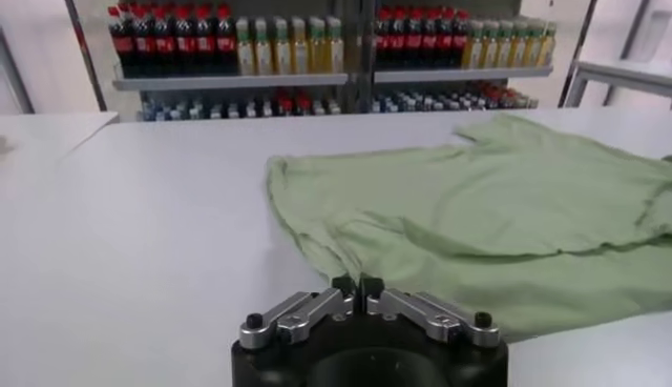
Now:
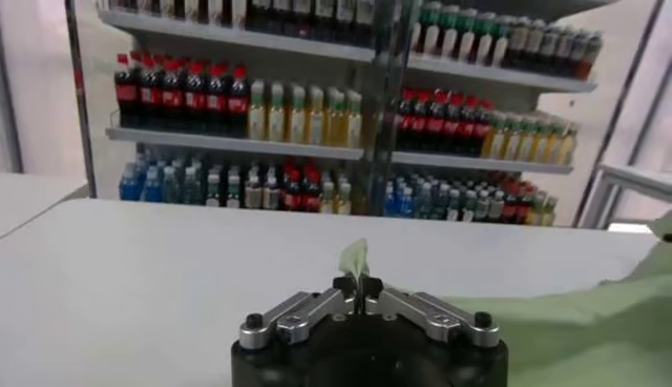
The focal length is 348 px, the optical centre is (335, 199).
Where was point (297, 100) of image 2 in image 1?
[281, 32]
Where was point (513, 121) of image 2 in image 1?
[491, 28]
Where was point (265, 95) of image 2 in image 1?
[250, 31]
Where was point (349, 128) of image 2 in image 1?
[332, 54]
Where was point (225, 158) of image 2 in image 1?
[223, 97]
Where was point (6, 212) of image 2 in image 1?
[73, 135]
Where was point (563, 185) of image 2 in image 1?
[543, 87]
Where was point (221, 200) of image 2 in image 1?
hidden
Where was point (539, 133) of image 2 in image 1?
[517, 37]
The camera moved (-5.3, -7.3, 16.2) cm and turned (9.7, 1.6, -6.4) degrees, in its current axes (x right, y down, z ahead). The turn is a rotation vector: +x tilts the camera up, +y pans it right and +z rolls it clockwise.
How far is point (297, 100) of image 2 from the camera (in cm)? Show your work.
In image 1: (281, 32)
Lens distortion: small
Without the rotation = (281, 32) rotated by (-9.7, -1.6, 6.4) degrees = (289, 94)
Disparity in x = 289 − 297 = -8 px, too small to triangulate
Estimated depth ≈ 125.2 cm
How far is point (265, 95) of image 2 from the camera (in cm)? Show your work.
In image 1: (250, 31)
Lens distortion: small
Without the rotation = (250, 31) rotated by (-9.7, -1.6, 6.4) degrees = (261, 90)
Disparity in y = 90 − 95 = -5 px, too small to triangulate
Estimated depth ≈ 125.8 cm
